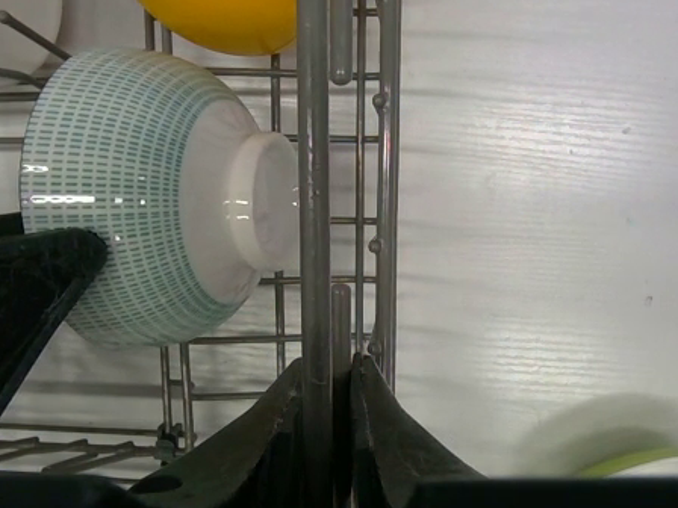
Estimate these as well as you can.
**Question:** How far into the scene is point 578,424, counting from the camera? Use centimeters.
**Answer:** 32.7 centimeters

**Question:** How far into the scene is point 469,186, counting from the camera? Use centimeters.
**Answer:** 31.6 centimeters

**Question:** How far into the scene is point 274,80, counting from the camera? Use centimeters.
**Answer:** 30.4 centimeters

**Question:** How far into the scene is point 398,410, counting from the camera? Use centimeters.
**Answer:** 10.3 centimeters

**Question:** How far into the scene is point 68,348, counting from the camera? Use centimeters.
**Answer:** 34.5 centimeters

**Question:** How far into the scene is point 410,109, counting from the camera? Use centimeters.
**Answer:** 31.4 centimeters

